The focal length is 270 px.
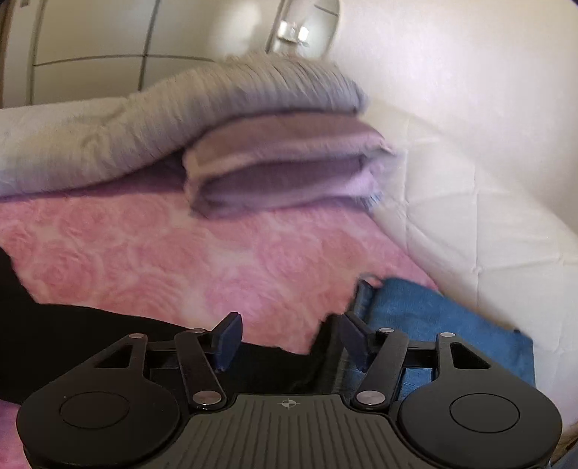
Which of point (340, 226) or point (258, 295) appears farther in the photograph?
point (340, 226)

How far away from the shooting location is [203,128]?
1.621ft

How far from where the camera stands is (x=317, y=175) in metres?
0.56

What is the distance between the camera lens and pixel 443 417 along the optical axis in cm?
4.1

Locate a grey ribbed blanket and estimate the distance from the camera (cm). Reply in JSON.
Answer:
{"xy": [158, 119], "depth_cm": 46.6}

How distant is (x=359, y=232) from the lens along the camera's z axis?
1.989ft

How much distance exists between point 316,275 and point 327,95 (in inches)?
14.89

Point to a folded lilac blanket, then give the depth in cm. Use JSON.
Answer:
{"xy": [289, 167], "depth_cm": 52.9}

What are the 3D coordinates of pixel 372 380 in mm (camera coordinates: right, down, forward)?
(21, 36, 59)

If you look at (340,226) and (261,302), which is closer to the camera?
(261,302)

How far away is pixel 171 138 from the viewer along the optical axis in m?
0.49

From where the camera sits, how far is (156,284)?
35.6 centimetres

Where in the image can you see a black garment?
(84,335)

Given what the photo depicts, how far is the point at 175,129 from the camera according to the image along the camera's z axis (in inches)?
18.82

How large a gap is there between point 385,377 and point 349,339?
0.153 feet

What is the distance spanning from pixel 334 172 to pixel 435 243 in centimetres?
26.2

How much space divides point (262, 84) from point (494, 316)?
2.035 feet

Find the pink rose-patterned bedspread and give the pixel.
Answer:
[185, 253]

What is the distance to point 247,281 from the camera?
41.5 centimetres

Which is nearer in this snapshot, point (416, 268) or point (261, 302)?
point (261, 302)

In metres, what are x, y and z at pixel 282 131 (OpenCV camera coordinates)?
(-0.012, -0.191, 0.488)
